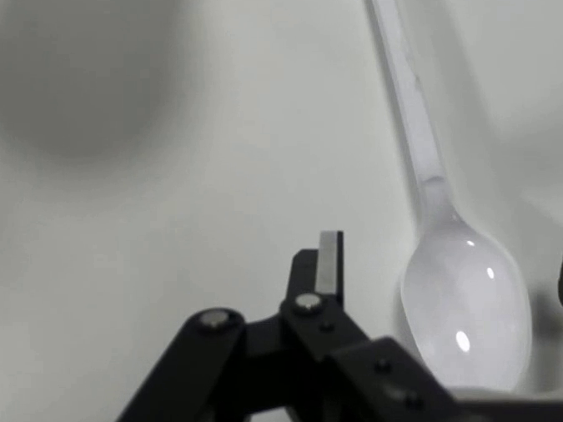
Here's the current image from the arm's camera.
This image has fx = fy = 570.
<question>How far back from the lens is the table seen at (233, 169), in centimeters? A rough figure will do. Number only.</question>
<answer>20</answer>
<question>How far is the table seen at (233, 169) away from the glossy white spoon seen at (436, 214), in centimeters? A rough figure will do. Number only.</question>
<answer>7</answer>
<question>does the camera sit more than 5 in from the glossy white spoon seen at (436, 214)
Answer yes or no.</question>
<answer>yes</answer>
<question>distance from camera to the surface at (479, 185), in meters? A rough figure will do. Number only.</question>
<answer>0.18</answer>
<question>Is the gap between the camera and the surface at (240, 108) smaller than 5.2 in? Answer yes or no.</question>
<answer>no</answer>
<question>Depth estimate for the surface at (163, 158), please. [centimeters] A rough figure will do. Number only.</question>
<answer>20</answer>
